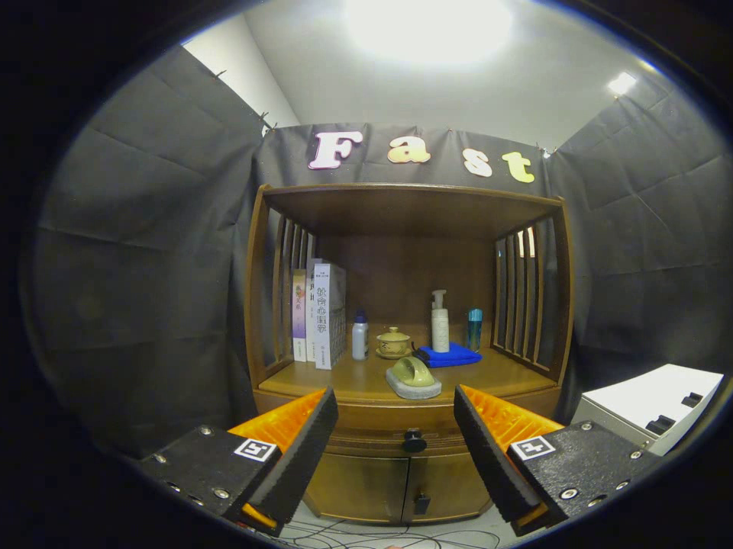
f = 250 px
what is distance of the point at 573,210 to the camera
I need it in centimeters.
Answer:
92.7 cm or so.
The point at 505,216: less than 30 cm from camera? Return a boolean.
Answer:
false
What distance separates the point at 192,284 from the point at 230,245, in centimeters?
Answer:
Estimated: 26.6 cm.
